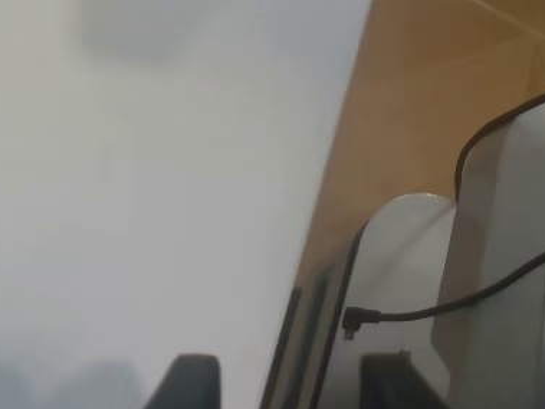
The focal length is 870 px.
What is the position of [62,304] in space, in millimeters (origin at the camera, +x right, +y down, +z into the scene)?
(-43, 21, 182)

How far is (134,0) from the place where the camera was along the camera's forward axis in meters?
0.21

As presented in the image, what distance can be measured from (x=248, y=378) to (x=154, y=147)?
2.19 inches

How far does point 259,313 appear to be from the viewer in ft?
0.65

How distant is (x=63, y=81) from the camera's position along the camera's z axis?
0.643 feet

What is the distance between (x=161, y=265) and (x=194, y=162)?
0.085ft

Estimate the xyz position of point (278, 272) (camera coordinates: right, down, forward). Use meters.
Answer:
(0.001, 0.016, 0.201)

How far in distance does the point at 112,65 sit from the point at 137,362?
0.07 metres

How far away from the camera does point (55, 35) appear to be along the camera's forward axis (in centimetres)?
19.8

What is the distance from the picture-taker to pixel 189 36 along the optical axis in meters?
0.21

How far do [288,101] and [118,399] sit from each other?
0.08 meters

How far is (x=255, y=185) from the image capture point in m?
0.21

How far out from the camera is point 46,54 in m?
0.20

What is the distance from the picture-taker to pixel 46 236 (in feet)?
0.61

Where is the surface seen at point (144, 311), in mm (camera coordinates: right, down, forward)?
(-27, 23, 188)

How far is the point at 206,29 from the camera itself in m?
0.21

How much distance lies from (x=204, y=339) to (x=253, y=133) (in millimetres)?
51

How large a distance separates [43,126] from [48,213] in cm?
2.0
